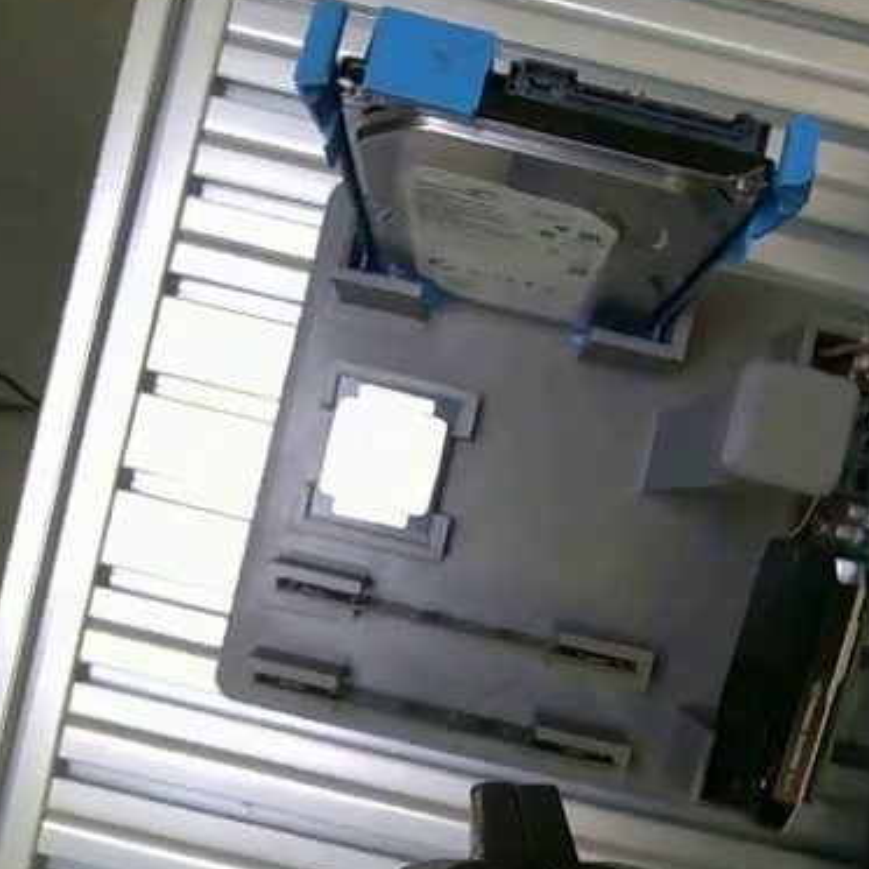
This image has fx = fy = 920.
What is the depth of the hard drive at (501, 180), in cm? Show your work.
True size: about 9.7 cm
Edges: (352, 143), (727, 237)
Size in pixels = sqrt((727 - 352)^2 + (237 - 143)^2) = 387 px
Distance from the camera = focal length * true size / size in pixels = 920 * 9.7 / 387 = 23.1 cm
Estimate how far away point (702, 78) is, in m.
0.36
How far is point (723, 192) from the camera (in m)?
0.21
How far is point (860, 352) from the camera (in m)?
0.30
